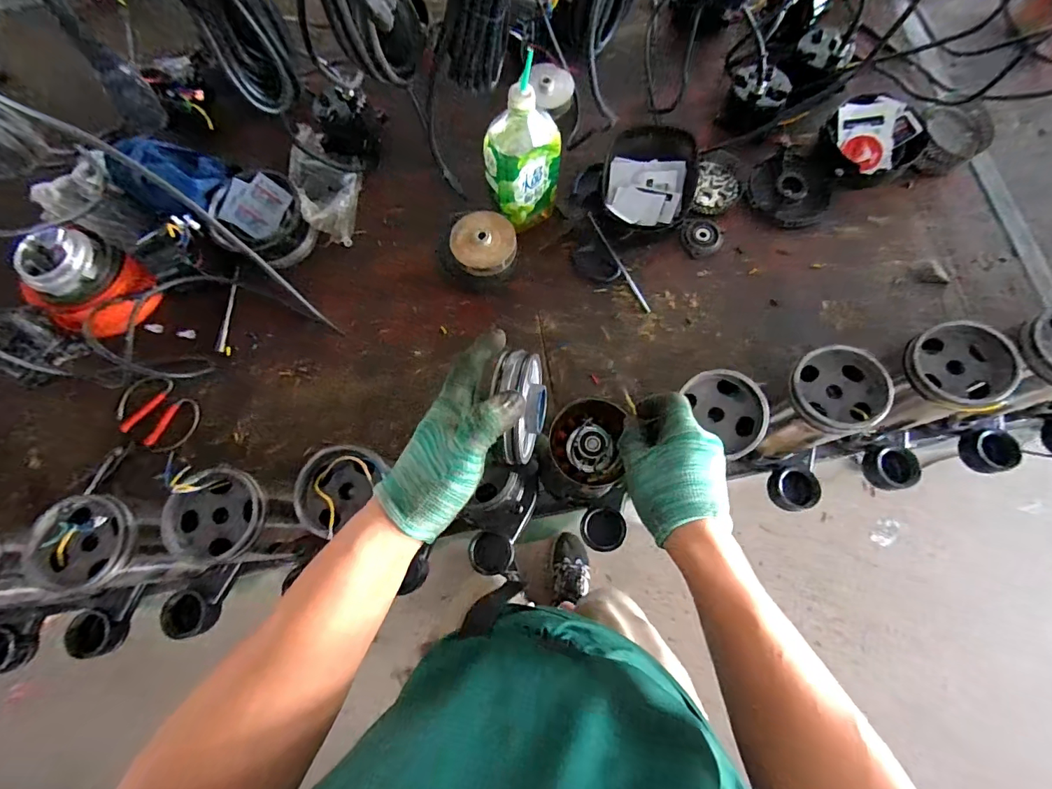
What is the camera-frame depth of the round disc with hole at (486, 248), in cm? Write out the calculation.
Opposite edges: (448, 243), (517, 243)
Real size parallel to the image plane ~ 9.7 cm
Size in the image = 517 - 448 = 69 px
Focal length ~ 460 px
Distance from the camera = focal length * real size / size in the image = 460 * 9.7 / 69 = 64.7 cm
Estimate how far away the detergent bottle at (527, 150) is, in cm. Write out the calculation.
Opposite edges: (527, 49), (526, 229)
Real size parallel to the image plane ~ 24.2 cm
Size in the image = sqrt((527 - 526)**2 + (229 - 49)**2) = 180 px
Distance from the camera = focal length * real size / size in the image = 460 * 24.2 / 180 = 61.8 cm
